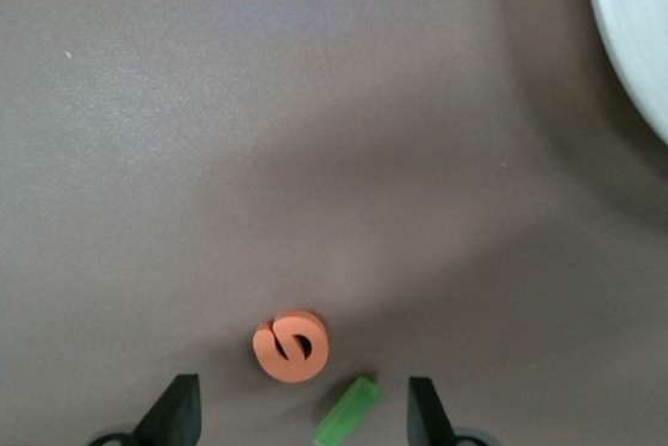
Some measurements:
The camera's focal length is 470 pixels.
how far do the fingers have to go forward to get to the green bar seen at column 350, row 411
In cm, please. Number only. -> 0.9
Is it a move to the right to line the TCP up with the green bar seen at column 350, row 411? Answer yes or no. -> yes
